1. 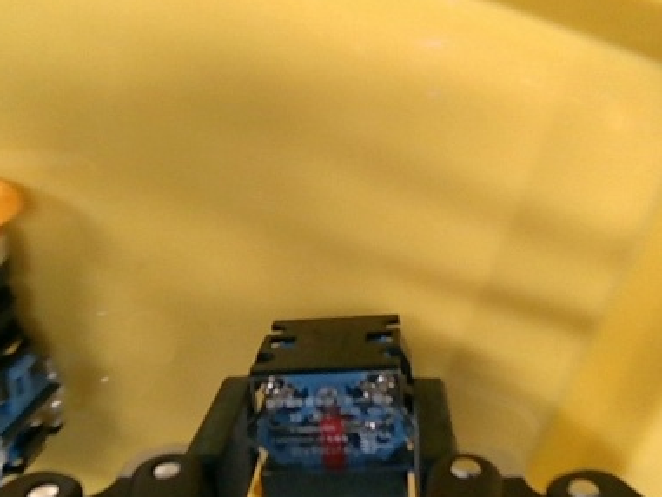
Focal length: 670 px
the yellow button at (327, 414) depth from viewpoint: 147 millimetres
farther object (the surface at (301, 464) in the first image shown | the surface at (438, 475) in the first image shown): The surface at (301, 464) in the first image shown
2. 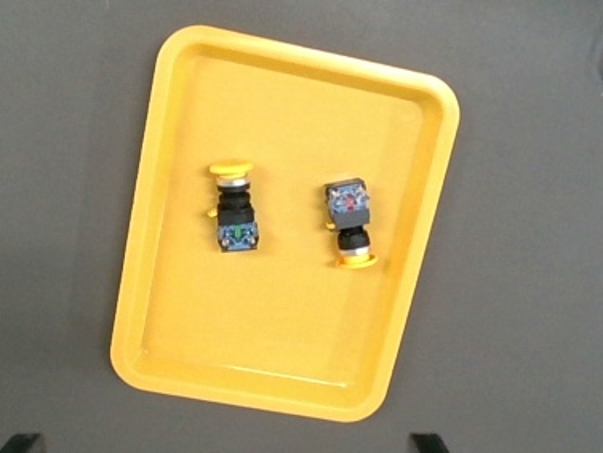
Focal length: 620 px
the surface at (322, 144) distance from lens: 568 millimetres
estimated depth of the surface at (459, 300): 617 millimetres
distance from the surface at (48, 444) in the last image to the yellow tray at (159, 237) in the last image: 245 millimetres
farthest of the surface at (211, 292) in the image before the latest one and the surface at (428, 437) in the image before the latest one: The surface at (211, 292) in the image before the latest one
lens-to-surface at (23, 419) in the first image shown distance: 181 millimetres
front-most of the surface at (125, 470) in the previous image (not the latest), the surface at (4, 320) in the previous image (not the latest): The surface at (4, 320) in the previous image (not the latest)
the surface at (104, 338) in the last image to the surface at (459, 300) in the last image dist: 348 millimetres
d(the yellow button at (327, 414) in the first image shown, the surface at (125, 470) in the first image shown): 90 millimetres
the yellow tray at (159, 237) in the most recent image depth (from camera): 567 millimetres
